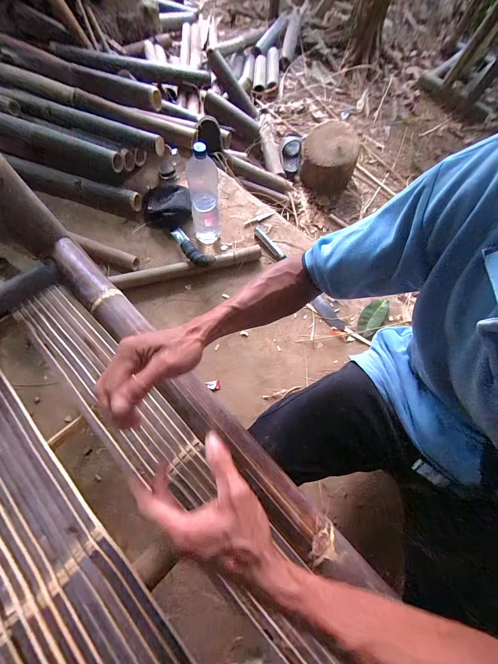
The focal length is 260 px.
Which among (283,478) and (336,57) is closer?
(283,478)

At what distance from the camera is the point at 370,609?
0.225 metres

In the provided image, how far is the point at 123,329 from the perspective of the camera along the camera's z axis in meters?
0.431

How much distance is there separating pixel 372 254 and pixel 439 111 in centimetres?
207.5

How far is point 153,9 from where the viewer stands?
1.463 m

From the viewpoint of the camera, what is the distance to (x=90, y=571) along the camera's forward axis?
1.064ft

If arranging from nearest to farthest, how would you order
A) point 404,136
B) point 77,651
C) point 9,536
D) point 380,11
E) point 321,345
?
point 77,651 → point 9,536 → point 321,345 → point 404,136 → point 380,11

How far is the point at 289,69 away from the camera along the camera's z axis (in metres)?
1.594

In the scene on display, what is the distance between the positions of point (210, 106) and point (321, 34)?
3.744 ft

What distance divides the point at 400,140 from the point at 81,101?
63.04 inches

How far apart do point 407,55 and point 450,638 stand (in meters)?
2.912

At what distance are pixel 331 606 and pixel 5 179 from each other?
0.632 metres

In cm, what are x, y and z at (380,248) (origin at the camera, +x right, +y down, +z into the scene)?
(15.1, -9.6, 29.6)

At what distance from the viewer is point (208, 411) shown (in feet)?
1.290

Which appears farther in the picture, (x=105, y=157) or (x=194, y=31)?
(x=194, y=31)

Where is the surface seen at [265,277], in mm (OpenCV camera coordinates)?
(24, -81, 383)

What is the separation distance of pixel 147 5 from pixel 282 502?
7.845 feet

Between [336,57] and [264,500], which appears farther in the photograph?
[336,57]

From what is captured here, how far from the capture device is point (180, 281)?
83.1 cm

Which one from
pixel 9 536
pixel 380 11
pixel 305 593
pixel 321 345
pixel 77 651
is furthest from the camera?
pixel 380 11

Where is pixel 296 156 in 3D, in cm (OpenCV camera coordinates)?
(24.9, -92.2, 135.4)

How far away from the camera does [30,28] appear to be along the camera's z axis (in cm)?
102.2

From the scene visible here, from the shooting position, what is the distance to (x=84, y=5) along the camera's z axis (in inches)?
42.49
